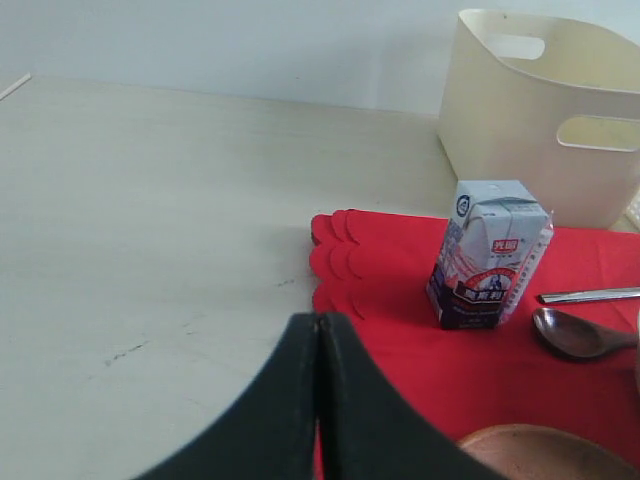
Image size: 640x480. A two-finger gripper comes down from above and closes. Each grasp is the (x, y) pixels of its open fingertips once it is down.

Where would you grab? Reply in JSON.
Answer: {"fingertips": [[431, 209], [564, 257]]}

